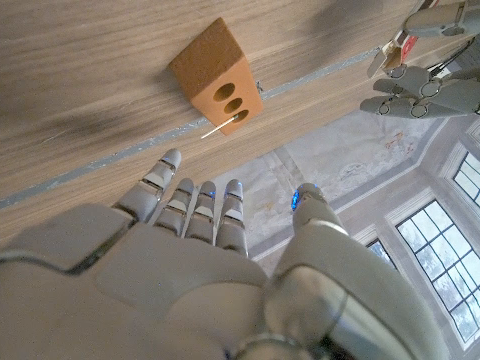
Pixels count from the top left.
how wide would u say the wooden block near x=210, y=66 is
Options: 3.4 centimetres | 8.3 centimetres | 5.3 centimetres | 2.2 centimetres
5.3 centimetres
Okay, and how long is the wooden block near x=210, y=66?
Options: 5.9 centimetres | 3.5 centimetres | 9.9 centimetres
9.9 centimetres
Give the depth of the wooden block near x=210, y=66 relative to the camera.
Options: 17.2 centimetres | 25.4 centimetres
17.2 centimetres
